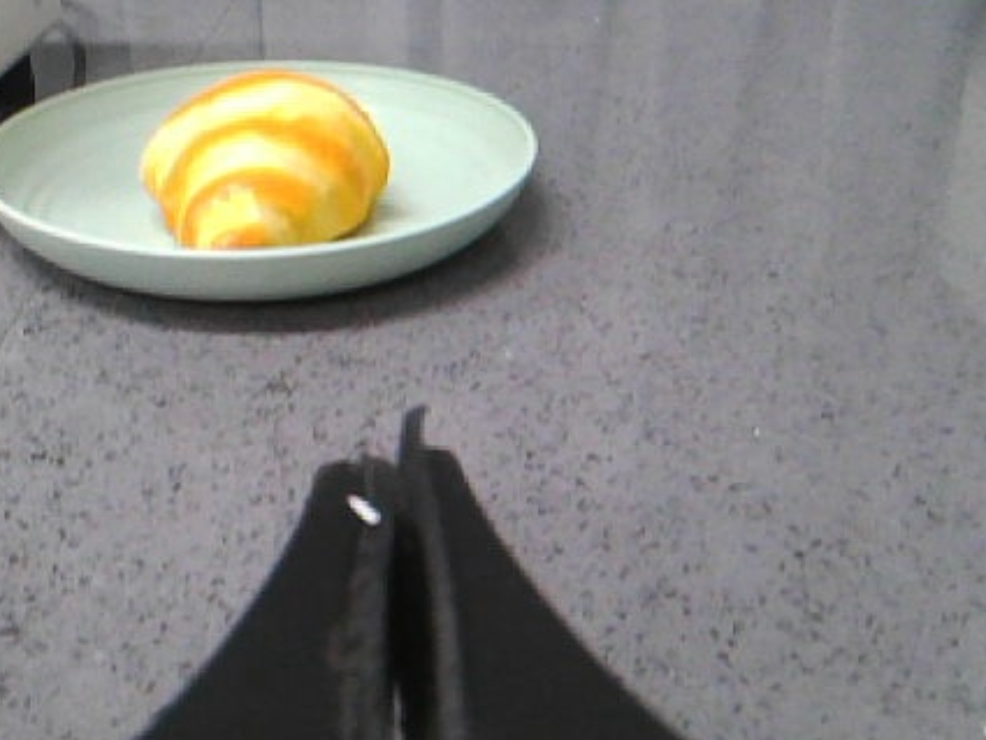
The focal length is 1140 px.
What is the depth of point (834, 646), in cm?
22.3
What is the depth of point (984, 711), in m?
0.208
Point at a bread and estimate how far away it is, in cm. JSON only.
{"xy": [267, 158], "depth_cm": 35.2}
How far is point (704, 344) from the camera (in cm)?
32.8
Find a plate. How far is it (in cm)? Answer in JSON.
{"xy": [460, 177], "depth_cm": 43.0}
